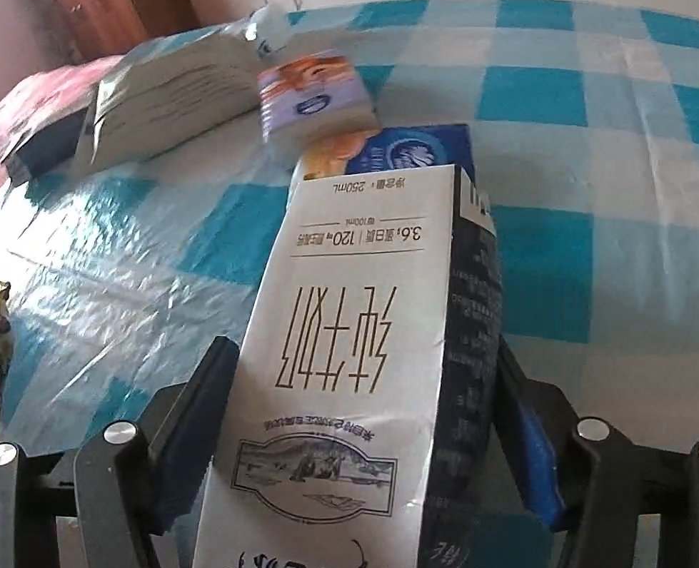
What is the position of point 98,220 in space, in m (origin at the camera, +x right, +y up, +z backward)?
(-0.154, 0.034, -0.236)

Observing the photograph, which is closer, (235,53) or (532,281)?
(532,281)

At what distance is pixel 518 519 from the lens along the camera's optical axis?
0.106m

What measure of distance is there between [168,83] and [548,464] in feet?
0.917

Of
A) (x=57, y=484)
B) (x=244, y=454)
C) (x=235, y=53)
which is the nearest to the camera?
(x=57, y=484)

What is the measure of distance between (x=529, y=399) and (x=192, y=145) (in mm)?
242

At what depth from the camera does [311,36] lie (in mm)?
307

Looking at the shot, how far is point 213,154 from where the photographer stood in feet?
0.791

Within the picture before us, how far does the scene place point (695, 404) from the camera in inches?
4.14

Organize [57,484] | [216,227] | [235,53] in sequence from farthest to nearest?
[235,53], [216,227], [57,484]

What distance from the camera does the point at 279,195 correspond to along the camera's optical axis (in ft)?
0.672

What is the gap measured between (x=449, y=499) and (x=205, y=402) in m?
0.055

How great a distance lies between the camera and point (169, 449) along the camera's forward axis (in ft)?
0.243

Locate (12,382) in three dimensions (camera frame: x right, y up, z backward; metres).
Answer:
(-0.179, -0.059, -0.181)

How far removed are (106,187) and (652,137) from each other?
0.323 metres

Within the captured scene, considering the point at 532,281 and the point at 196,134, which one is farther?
the point at 196,134

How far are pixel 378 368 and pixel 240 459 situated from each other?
38mm

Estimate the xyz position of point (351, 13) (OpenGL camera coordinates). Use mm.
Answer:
(0, 224, -318)

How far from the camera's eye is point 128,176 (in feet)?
0.836

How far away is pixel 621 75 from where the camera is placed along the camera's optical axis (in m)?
0.197

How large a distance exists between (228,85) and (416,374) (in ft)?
0.732

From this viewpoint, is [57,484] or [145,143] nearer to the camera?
[57,484]

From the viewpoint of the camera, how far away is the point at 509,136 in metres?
0.190
